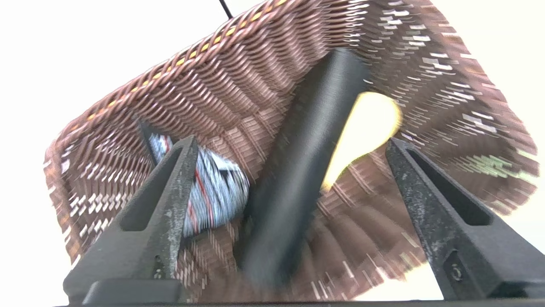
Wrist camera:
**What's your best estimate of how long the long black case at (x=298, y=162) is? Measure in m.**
0.183 meters

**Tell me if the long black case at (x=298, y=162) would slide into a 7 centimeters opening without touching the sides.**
yes

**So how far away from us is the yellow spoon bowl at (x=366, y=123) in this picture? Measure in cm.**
23.0 centimeters

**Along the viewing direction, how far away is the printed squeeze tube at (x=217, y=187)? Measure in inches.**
7.5 inches

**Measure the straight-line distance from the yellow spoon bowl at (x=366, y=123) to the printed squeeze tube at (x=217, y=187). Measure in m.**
0.133 meters

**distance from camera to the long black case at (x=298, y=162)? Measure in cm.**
20.2 centimeters

